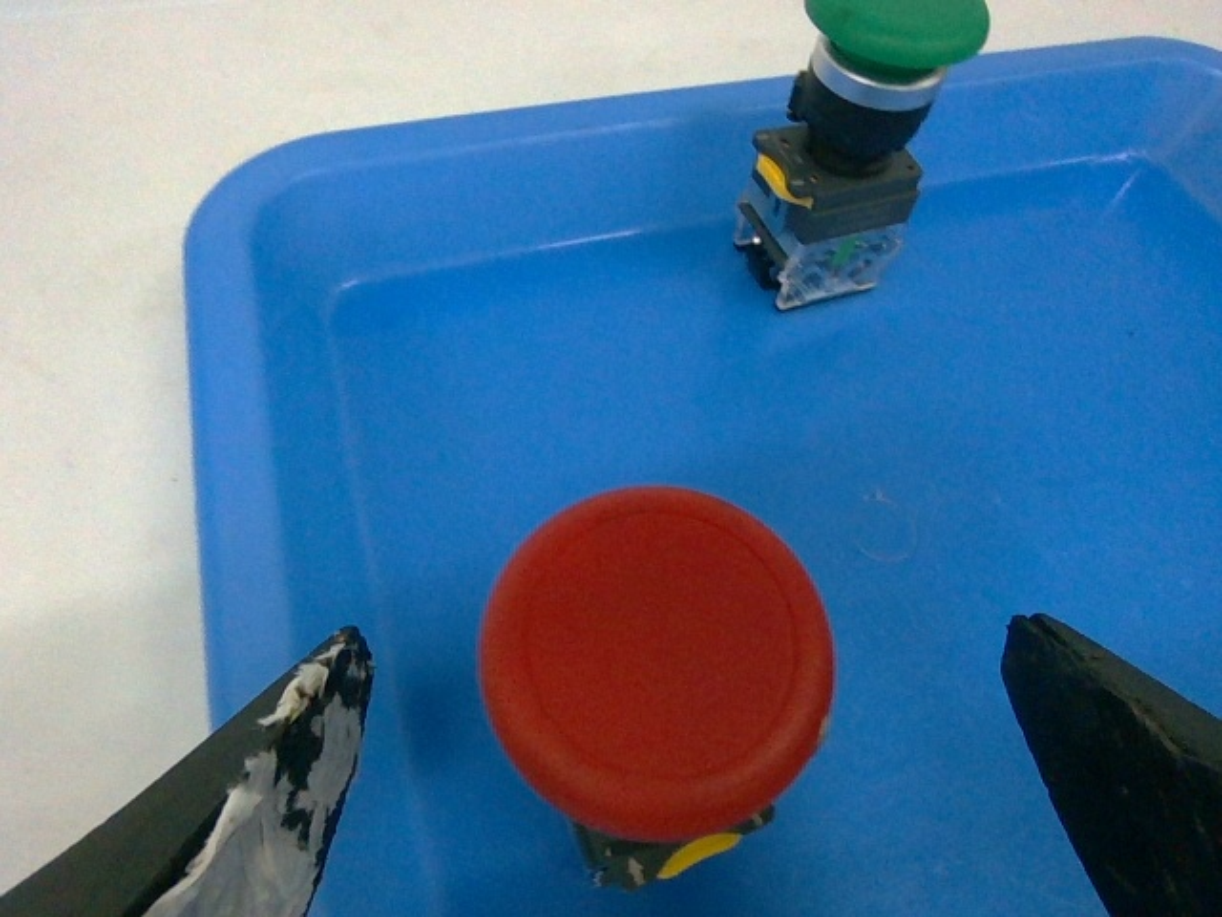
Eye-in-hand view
the red button at pixel (659,661) physical width: 1.5 inches.
the red button at pixel (659,661) distance from the shallow blue tray at pixel (220,383): 4.4 inches.
depth at the shallow blue tray at pixel (220,383): 5.8 inches.
the green button at pixel (858,161) range from camera: 7.0 inches.
